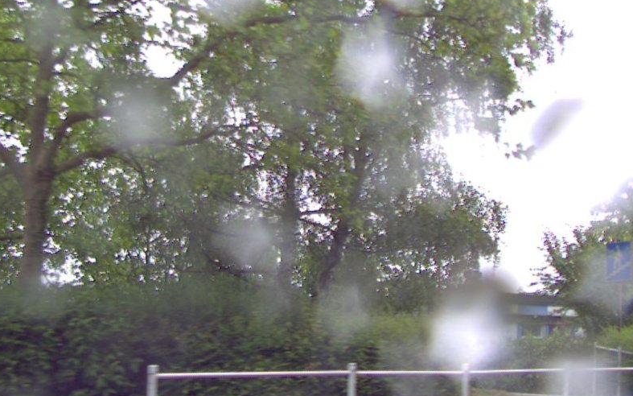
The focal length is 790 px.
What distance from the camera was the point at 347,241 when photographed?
1833cm

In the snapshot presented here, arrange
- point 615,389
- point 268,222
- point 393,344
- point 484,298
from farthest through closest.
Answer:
point 484,298 > point 268,222 > point 615,389 > point 393,344

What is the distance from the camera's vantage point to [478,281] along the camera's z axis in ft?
124

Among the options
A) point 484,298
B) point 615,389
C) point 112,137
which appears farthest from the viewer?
point 484,298

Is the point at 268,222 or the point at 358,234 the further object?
the point at 268,222

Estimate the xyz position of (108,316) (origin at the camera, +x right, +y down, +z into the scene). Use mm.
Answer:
(-2994, 1618, 11066)

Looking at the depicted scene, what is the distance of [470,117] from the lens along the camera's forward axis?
11.2 m

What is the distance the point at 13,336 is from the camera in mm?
10292

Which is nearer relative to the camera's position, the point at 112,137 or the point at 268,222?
the point at 112,137

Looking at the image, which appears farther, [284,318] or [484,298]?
[484,298]

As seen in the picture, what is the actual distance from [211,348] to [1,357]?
3114 millimetres

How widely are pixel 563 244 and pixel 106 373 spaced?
1175cm

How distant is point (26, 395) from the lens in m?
10.4

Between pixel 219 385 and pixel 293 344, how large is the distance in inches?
49.1

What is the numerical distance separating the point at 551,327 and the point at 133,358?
3093cm

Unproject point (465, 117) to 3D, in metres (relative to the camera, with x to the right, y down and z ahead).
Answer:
(2.22, -1.15, 12.80)

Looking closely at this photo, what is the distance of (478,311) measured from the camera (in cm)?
3953

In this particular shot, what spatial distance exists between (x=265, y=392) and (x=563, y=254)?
8.58 m

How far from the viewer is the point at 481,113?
11206 mm

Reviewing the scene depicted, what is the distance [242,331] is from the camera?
1180cm

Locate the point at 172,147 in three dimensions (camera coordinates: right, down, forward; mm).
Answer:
(-3034, -1023, 16559)

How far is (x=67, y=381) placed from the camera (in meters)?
11.2

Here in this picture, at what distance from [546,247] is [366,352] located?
9021 mm
